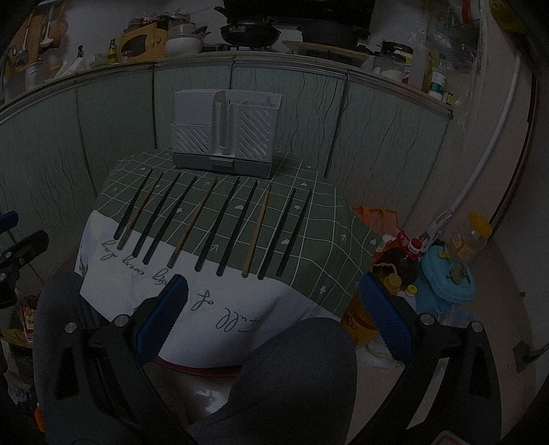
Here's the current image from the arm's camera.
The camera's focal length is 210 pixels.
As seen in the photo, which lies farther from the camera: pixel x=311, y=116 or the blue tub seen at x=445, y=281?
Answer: Pixel x=311, y=116
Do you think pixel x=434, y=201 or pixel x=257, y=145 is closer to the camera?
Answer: Pixel x=257, y=145
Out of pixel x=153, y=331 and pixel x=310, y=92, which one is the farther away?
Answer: Pixel x=310, y=92
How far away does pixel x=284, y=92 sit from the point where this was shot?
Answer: Roughly 0.696 m
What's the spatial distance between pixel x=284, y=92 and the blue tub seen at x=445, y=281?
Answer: Roughly 0.897 m
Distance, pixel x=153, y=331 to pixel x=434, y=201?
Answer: Roughly 0.891 m
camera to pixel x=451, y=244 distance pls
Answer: Roughly 0.585 m
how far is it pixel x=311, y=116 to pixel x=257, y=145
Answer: Roughly 0.423 m
